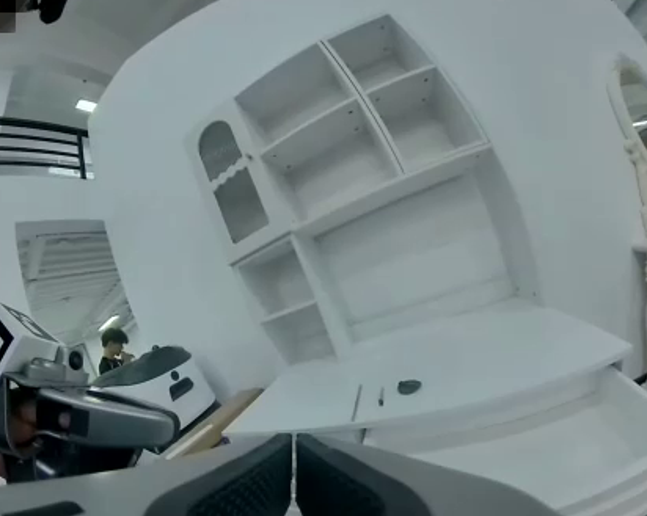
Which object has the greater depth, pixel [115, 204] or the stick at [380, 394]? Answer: Pixel [115, 204]
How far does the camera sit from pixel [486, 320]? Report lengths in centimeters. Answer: About 70 cm
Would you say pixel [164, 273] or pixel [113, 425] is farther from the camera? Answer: Pixel [164, 273]
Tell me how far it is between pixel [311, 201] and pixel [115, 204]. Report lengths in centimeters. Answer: About 177 cm
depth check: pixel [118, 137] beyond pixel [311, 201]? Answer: Yes
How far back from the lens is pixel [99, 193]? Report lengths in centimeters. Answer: About 171 cm
